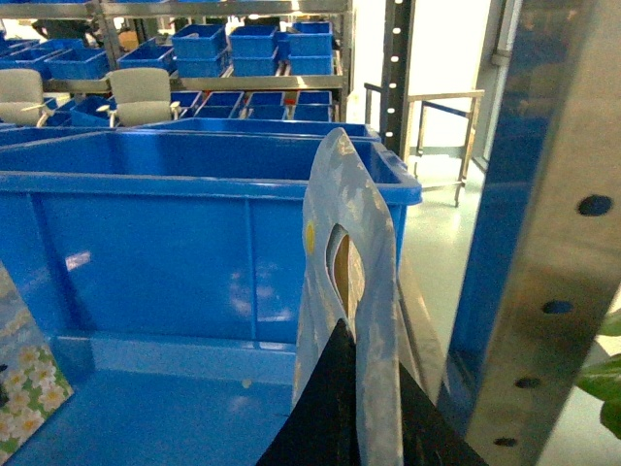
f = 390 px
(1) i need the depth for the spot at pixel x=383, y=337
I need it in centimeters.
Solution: That's 8 centimetres.
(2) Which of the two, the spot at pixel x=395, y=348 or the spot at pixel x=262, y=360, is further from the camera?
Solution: The spot at pixel x=262, y=360 is more distant.
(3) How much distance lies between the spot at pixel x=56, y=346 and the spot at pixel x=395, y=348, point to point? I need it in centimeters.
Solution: Roughly 42 centimetres.
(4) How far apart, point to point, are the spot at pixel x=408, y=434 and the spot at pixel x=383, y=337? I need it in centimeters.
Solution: Estimated: 2 centimetres.
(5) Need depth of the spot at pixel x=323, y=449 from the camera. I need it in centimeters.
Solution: The spot at pixel x=323, y=449 sits about 6 centimetres away.
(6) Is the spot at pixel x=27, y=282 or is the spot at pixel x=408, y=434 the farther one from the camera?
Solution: Probably the spot at pixel x=27, y=282.
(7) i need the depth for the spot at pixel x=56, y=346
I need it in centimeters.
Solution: I'd say 38 centimetres.
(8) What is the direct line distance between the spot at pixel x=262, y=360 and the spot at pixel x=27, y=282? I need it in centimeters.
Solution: Close to 24 centimetres.
